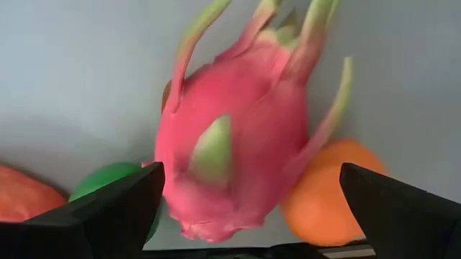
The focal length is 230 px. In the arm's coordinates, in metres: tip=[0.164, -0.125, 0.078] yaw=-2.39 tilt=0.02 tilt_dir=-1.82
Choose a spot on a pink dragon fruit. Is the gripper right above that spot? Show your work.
Pink dragon fruit: pixel (235, 150)
Spot straight below the gripper: (253, 168)
Gap right in the picture ≈ -0.009 m
Gap up in the picture ≈ 0.011 m
Picture right, in the arm's axes = (cos(yaw), sin(yaw)) = (cos(-2.39), sin(-2.39)) = (-0.731, -0.683)
Picture up, in the arm's axes = (-sin(yaw), cos(yaw)) = (0.683, -0.731)
Move = gap right · picture right + gap up · picture up = -0.009 · (-0.731, -0.683) + 0.011 · (0.683, -0.731) = (0.014, -0.002) m
Goal = tip + move = (0.164, -0.125) + (0.014, -0.002) = (0.178, -0.127) m
Length of the move = √(0.014² + (-0.002)²) = 0.014 m
Lined up (within 0.02 m)? 0.014 < 0.02, so yes
